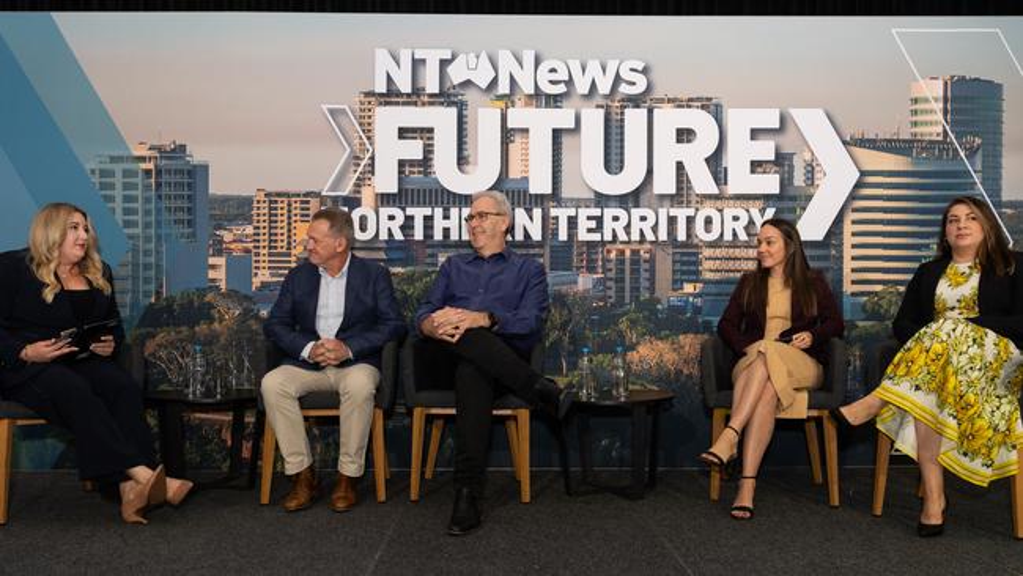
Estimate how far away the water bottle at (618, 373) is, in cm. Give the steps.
Edges: (619, 345), (620, 400)
Actual size ≈ 25.1 cm
Apparent size = √((620 − 619)² + (400 − 345)²) = 55 px
Focal length ≈ 1100 px
Depth = focal length × actual size / apparent size = 1100 × 25.1 / 55 = 502.0 cm
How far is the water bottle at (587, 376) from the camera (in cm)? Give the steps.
Edges: (586, 346), (587, 400)
Actual size ≈ 23.4 cm
Apparent size = √((587 − 586)² + (400 − 346)²) = 54 px
Depth = focal length × actual size / apparent size = 1100 × 23.4 / 54 = 476.7 cm
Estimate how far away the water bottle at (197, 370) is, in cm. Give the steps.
Edges: (199, 342), (196, 398)
Actual size ≈ 25.1 cm
Apparent size = √((199 − 196)² + (398 − 342)²) = 56 px
Depth = focal length × actual size / apparent size = 1100 × 25.1 / 56 = 493.0 cm
